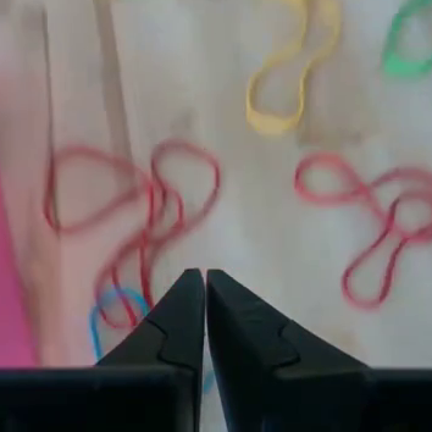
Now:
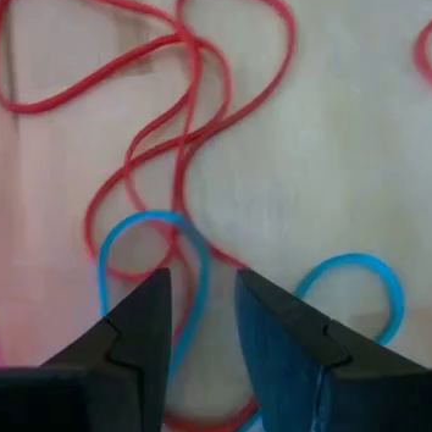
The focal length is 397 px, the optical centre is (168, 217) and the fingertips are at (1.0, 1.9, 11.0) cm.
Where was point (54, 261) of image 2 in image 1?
[78, 318]
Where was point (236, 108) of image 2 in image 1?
[186, 222]
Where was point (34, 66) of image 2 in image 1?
[70, 203]
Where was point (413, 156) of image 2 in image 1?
[295, 245]
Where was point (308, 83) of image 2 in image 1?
[229, 203]
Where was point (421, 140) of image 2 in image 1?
[300, 235]
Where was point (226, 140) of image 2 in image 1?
[179, 244]
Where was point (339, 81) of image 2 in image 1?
[248, 201]
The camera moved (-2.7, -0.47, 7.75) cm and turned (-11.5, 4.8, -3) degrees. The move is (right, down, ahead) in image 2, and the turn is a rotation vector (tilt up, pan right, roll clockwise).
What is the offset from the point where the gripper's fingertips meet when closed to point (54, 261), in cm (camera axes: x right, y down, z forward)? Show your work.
Match in image 1: (78, 318)
Lens distortion: small
Without the rotation = (78, 318) rotated by (11.5, -4.8, 3) degrees = (42, 232)
Shift in y = 232 - 261 = -29 px
Pixels from centre = 232 - 217 = 15 px
Depth = (focal length * move down - pixels from centre * move ahead) / shift = (397 * (-0.47) - 15 * 7.75) / (-29) = (-186.59 - 116.25) / (-29) = -302.84 / (-29) = 10.4 cm
Right of the camera = (x - centre x) * depth / focal length = (54 - 168) * 10.4 / 397 = -3.0 cm
Down from the camera = (y - centre y) * depth / focal length = (261 - 217) * 10.4 / 397 = 1.2 cm
From the fingertips = (right, down, depth) - fingertips = (-3.0, 1.2, 10.4) - (1.0, 1.9, 11.0) = (-4.0, -0.7, -0.6) cm
Between the fingers? maybe
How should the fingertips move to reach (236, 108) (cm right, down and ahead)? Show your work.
Match in image 1: (186, 222)
Lens distortion: small
Without the rotation = (186, 222) rotated by (11.5, -4.8, 3) degrees = (154, 142)
Shift in x = 154 - 236 = -82 px
Pixels from centre = 154 - 168 = -14 px
Depth = (focal length * move right - pixels from centre * move ahead) / shift = (397 * (-2.7) - (-14) * 7.75) / (-82) = (-1071.9 - (-108.5)) / (-82) = -963.4 / (-82) = 11.7 cm
Right of the camera = (x - centre x) * depth / focal length = (236 - 168) * 11.7 / 397 = 2.0 cm
Down from the camera = (y - centre y) * depth / focal length = (108 - 217) * 11.7 / 397 = -3.2 cm
From the fingertips = (right, down, depth) - fingertips = (2.0, -3.2, 11.7) - (1.0, 1.9, 11.0) = (1.0, -5.1, 0.7) cm
Between the fingers? no
